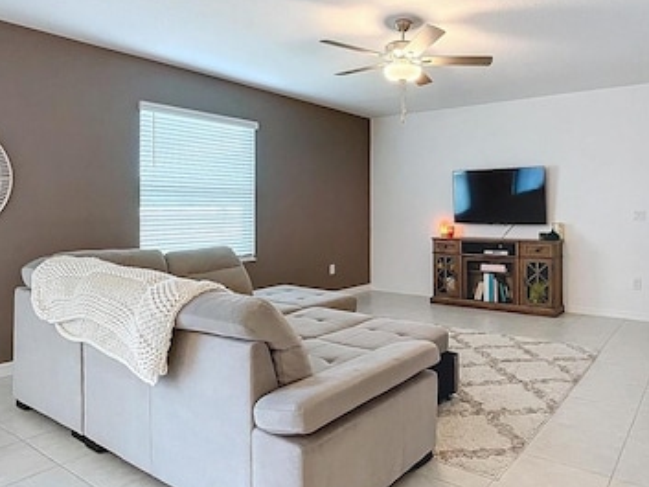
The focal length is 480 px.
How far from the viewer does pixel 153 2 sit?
3.11 m

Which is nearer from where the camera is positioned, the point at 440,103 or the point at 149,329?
the point at 149,329

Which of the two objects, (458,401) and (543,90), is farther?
(543,90)

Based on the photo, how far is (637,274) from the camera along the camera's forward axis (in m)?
4.56

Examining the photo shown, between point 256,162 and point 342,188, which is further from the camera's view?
point 342,188

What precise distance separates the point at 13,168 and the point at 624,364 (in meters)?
4.57

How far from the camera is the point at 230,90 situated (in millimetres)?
4983

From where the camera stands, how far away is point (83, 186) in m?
4.11

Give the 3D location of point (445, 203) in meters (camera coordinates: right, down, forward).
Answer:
(1.58, -0.53, 6.00)

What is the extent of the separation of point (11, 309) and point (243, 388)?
112 inches

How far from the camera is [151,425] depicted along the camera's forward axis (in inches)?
85.3

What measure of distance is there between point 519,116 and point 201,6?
12.2 ft

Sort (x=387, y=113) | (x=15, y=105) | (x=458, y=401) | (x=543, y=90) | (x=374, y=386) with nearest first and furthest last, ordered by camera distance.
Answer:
(x=374, y=386)
(x=458, y=401)
(x=15, y=105)
(x=543, y=90)
(x=387, y=113)

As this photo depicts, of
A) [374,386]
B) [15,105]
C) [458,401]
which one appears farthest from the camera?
[15,105]

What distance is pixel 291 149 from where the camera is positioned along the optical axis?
222 inches

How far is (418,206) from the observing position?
20.6ft

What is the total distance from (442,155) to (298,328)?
149 inches

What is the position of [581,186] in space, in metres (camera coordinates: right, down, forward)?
(2.82, -0.62, 4.87)

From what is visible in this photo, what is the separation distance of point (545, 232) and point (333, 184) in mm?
2656

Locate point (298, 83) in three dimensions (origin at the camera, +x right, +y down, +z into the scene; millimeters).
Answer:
(-222, -1617, 4861)

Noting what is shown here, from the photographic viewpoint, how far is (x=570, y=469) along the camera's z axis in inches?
81.9

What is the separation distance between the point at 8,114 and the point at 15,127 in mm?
93

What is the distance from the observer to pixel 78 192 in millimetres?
4084
